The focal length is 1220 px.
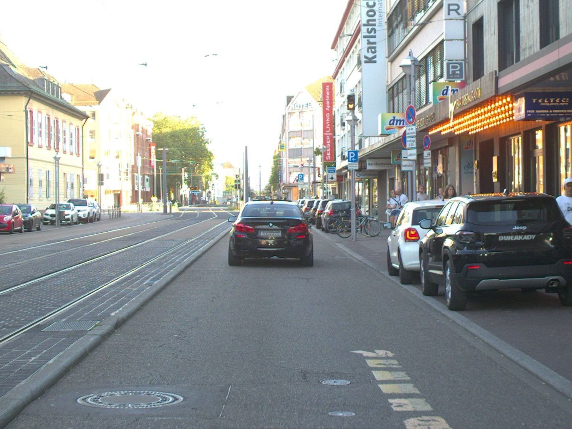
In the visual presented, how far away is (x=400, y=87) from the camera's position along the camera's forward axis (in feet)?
208

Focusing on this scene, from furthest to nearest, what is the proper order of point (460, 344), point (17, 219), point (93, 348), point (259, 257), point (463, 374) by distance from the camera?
point (17, 219) → point (259, 257) → point (460, 344) → point (93, 348) → point (463, 374)

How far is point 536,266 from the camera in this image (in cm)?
1573

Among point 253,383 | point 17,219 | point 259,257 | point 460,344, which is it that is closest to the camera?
point 253,383

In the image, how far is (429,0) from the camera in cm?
5130

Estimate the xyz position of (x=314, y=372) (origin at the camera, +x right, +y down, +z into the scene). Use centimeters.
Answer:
(25, 138, 1077)

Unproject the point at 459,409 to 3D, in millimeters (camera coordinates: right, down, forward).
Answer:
(1269, 1416, 8960)

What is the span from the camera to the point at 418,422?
855 cm

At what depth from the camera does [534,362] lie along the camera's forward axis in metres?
11.5

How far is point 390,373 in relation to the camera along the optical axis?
35.6ft

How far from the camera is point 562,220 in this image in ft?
52.2

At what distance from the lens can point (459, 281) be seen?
16.4 metres

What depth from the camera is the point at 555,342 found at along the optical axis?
12.7 m

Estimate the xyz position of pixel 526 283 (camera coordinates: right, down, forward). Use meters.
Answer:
(3.09, 0.88, 15.76)

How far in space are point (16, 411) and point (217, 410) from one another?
4.70ft

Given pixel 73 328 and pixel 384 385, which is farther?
pixel 73 328

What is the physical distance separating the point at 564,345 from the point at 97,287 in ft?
30.8

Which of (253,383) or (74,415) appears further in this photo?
(253,383)

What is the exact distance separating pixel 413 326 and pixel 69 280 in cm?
893

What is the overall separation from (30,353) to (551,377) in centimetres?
479

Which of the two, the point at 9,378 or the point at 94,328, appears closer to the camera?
the point at 9,378

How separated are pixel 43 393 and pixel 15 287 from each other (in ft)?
38.1

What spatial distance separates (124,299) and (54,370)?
7.21 m
